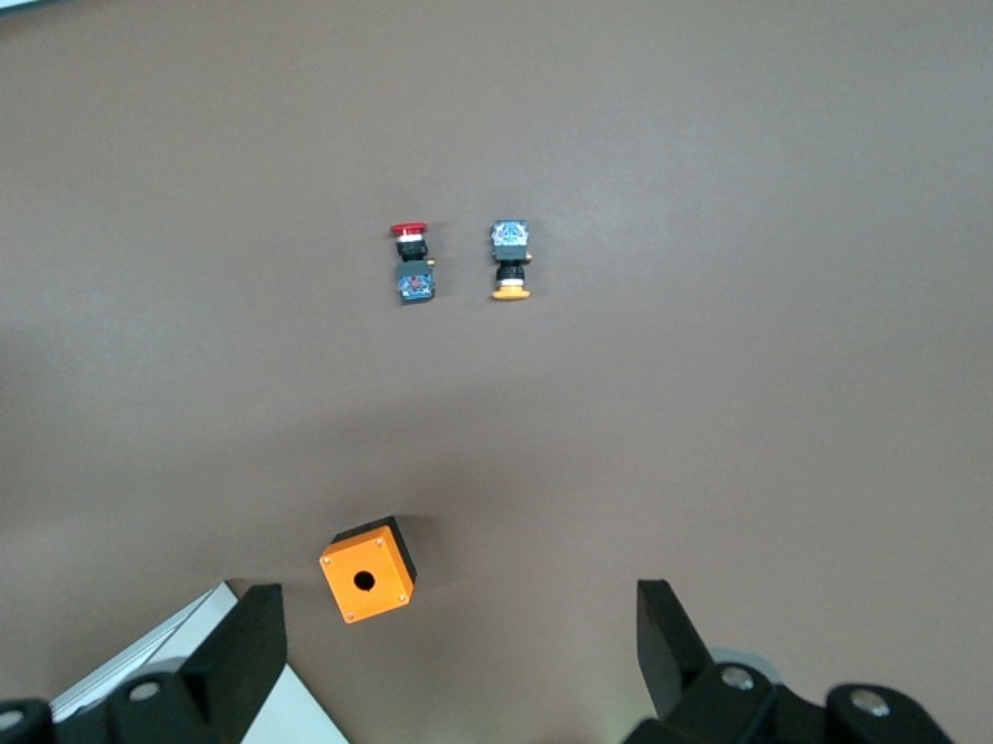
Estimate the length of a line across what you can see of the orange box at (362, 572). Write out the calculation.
True span: about 8.4 cm
Edge pixels: (330, 586), (408, 555)
Span in pixels = sqrt((408 - 330)^2 + (586 - 555)^2) = 84 px
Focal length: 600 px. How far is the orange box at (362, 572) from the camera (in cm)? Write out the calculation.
Distance from the camera = focal length * true span / span in pixels = 600 * 8.4 / 84 = 60.0 cm
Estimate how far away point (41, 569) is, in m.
0.684
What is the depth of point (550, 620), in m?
0.688
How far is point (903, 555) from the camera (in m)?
0.672
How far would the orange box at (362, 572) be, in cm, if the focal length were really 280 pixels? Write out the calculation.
Distance from the camera = focal length * true span / span in pixels = 280 * 8.4 / 84 = 28.0 cm
